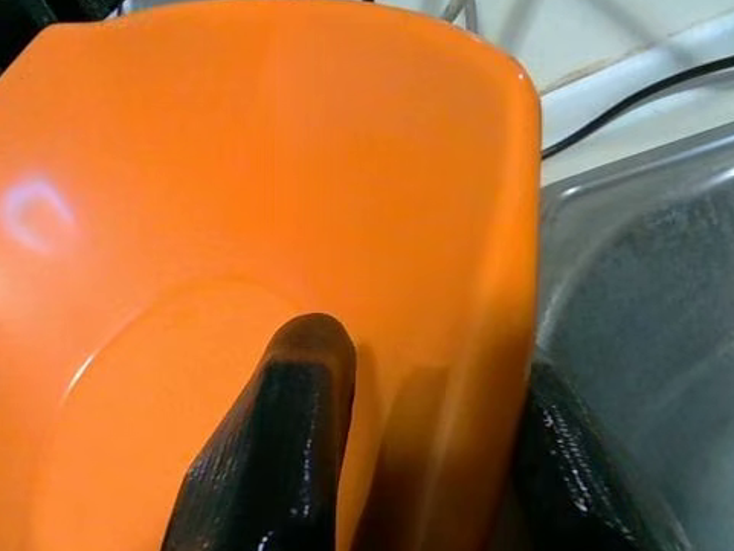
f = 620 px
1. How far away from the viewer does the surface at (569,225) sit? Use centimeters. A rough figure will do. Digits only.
32
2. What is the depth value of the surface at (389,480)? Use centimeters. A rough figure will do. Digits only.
7
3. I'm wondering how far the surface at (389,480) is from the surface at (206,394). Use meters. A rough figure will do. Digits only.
0.08
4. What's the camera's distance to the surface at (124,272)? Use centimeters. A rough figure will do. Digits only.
17
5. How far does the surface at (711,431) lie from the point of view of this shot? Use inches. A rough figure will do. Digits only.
13
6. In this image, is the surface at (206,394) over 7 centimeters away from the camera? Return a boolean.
True
